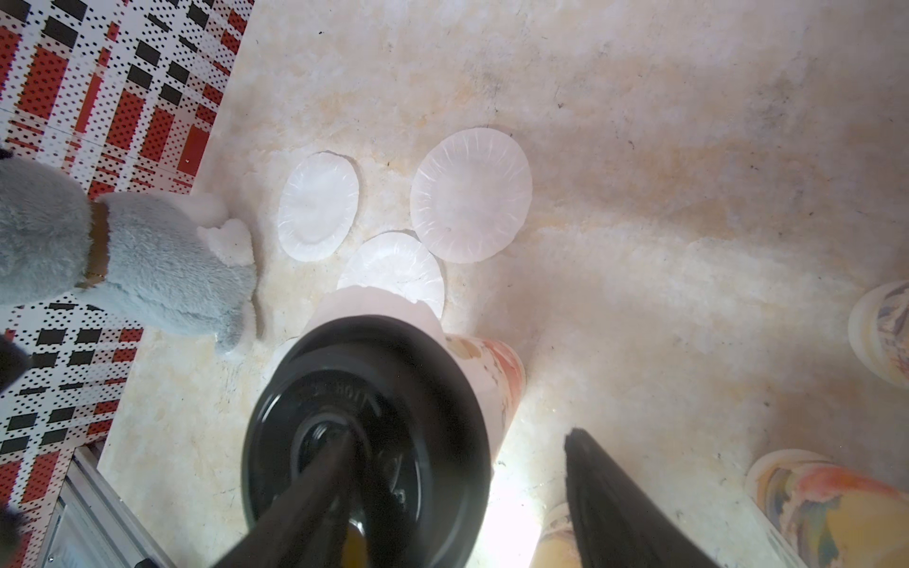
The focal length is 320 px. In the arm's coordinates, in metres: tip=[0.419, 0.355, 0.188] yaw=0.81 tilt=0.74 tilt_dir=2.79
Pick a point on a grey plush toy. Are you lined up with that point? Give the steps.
Grey plush toy: pixel (147, 255)
Where the gripper would land if lowered vertically: (459, 460)
Error right in the picture ≈ -0.335 m
Error up in the picture ≈ 0.109 m
Picture right, in the arm's axes = (cos(yaw), sin(yaw)) = (cos(0.81), sin(0.81)) = (0.689, 0.724)
Picture up, in the arm's axes = (-sin(yaw), cos(yaw)) = (-0.724, 0.689)
Move = error right × picture right + error up × picture up = -0.335 × (0.689, 0.724) + 0.109 × (-0.724, 0.689) = (-0.310, -0.167) m
New position = tip + move = (0.419, 0.355) + (-0.310, -0.167) = (0.109, 0.188) m
Distance to move = √((-0.310)² + (-0.167)²) = 0.352 m
Lined up (within 0.02 m)? 0.352 ≥ 0.02, so no
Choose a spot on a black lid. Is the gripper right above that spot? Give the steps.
Black lid: pixel (417, 388)
Where the gripper would land if lowered vertically: (459, 460)
Error right in the picture ≈ -0.008 m
Error up in the picture ≈ 0.020 m
Picture right, in the arm's axes = (cos(yaw), sin(yaw)) = (cos(0.81), sin(0.81)) = (0.689, 0.724)
Picture up, in the arm's axes = (-sin(yaw), cos(yaw)) = (-0.724, 0.689)
Move = error right × picture right + error up × picture up = -0.008 × (0.689, 0.724) + 0.020 × (-0.724, 0.689) = (-0.020, 0.008) m
New position = tip + move = (0.419, 0.355) + (-0.020, 0.008) = (0.399, 0.363) m
Distance to move = √((-0.020)² + 0.008²) = 0.022 m
Lined up (within 0.02 m)? 0.022 ≥ 0.02, so no
